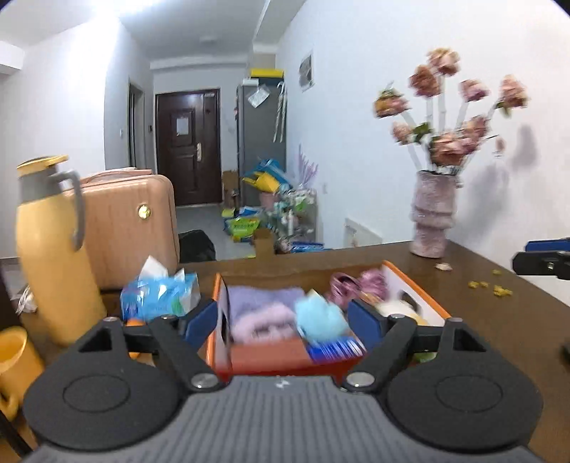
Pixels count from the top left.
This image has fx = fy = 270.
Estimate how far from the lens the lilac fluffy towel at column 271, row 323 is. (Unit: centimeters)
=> 36.8 cm or so.
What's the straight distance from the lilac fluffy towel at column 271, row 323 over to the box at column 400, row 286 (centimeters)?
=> Roughly 24.6 cm in a straight line.
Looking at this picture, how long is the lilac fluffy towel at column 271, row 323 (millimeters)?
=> 95 mm.
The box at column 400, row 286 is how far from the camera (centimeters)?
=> It's about 44.8 cm away.
